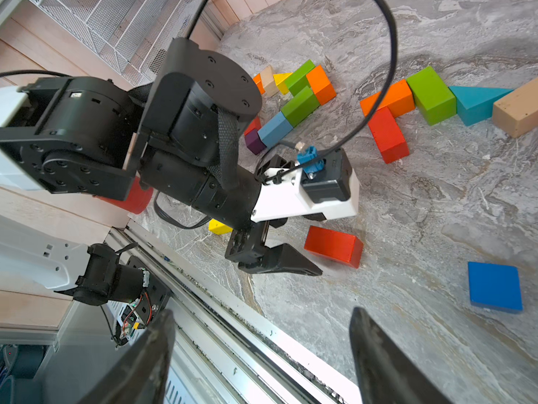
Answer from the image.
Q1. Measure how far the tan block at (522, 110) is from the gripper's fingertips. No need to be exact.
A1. 30 cm

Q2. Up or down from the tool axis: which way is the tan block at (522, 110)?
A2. up

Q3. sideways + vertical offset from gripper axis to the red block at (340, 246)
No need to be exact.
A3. right by 9 cm, then down by 10 cm

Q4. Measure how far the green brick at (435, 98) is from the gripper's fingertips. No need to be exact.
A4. 31 cm

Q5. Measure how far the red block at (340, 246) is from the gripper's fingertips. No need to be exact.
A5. 21 cm

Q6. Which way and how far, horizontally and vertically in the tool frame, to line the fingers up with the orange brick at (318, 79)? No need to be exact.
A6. right by 9 cm, then up by 5 cm

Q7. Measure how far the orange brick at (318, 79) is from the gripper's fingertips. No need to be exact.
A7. 41 cm

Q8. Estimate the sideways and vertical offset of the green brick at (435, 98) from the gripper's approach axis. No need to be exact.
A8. right by 20 cm, then up by 4 cm

